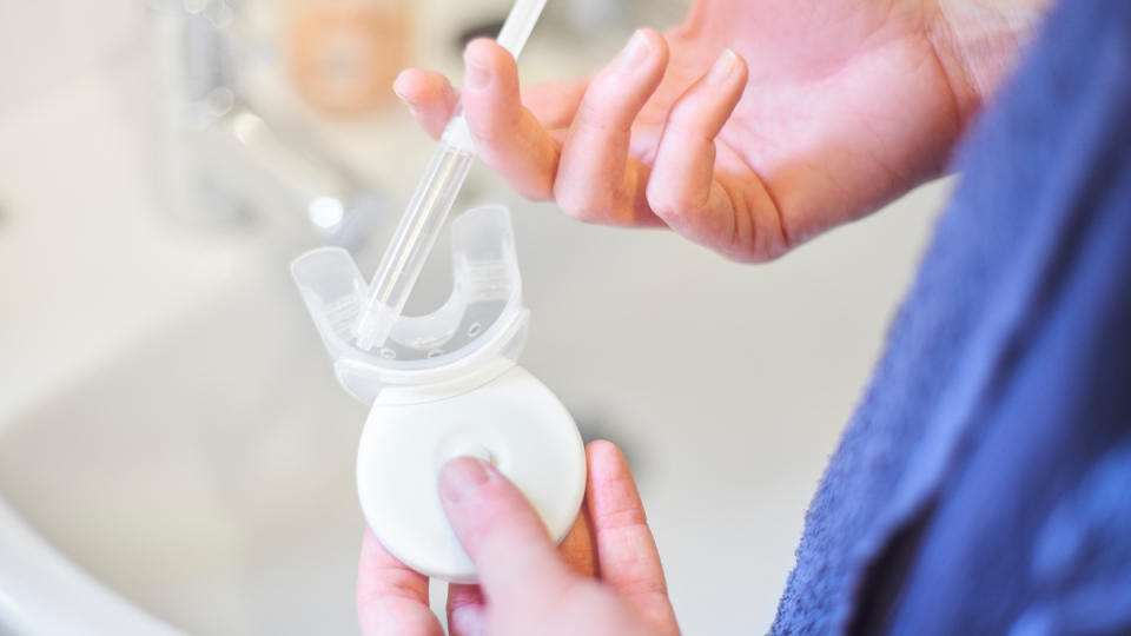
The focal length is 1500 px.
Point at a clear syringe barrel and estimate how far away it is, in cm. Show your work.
Pixel: (414, 240)
Edges: (364, 349), (461, 118)
Size in the image = sqrt((461 - 364)**2 + (349 - 118)**2) = 251 px
Physical size ~ 6.5 cm
Depth = focal length * physical size / size in the image = 1500 * 6.5 / 251 = 38.8 cm
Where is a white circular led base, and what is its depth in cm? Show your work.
Pixel: (475, 432)
Edges: (362, 501), (576, 428)
Size in the image = sqrt((576 - 362)**2 + (501 - 428)**2) = 226 px
Physical size ~ 5.8 cm
Depth = focal length * physical size / size in the image = 1500 * 5.8 / 226 = 38.5 cm
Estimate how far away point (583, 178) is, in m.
0.374
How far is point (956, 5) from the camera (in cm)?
43.2
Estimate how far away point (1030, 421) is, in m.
0.256
